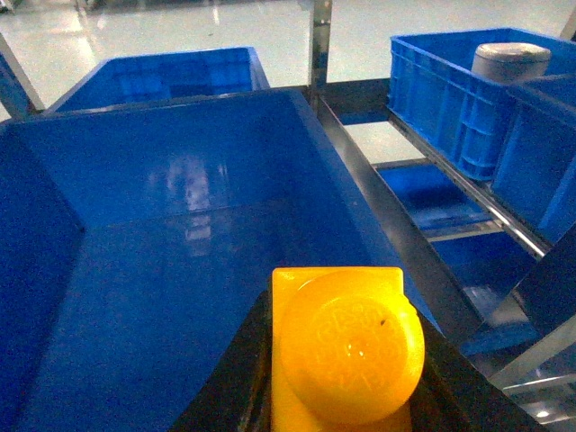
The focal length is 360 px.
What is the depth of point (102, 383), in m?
0.359
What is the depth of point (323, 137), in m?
0.373
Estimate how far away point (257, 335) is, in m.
0.073
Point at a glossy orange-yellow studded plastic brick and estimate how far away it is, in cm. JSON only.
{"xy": [346, 355], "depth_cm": 6.4}
